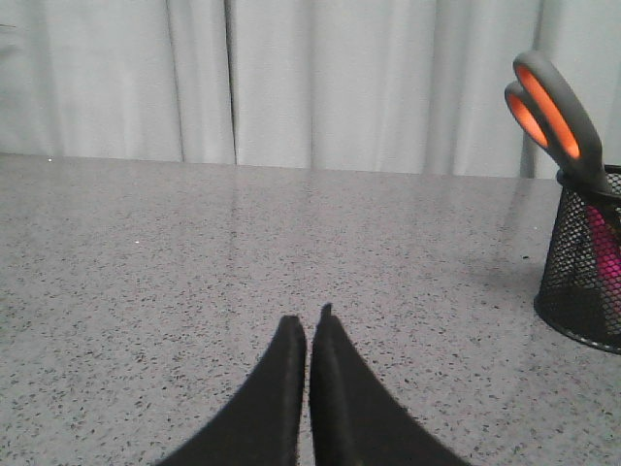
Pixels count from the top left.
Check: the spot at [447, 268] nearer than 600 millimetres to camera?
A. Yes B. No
A.
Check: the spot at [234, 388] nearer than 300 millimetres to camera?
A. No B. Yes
B.
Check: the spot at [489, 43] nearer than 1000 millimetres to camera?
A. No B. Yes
B.
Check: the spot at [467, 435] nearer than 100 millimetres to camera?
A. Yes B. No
B.
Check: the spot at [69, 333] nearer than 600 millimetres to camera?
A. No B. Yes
B.
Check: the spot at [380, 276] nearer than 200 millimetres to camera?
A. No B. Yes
A.
